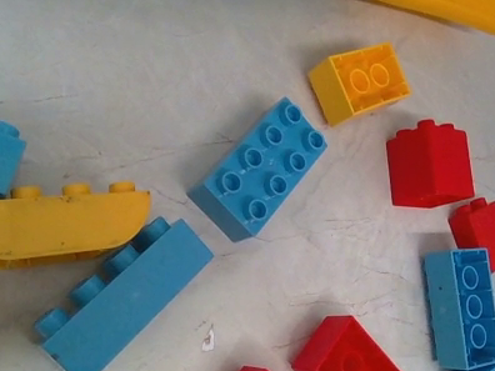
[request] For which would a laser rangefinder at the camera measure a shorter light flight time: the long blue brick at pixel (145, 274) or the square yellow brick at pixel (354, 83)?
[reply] the long blue brick
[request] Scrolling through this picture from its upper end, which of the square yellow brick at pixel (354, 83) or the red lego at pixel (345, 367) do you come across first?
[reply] the square yellow brick
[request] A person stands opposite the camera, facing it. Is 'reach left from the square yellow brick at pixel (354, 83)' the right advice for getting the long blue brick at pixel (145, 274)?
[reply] no
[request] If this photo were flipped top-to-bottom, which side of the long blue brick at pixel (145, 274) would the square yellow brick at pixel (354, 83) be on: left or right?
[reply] right
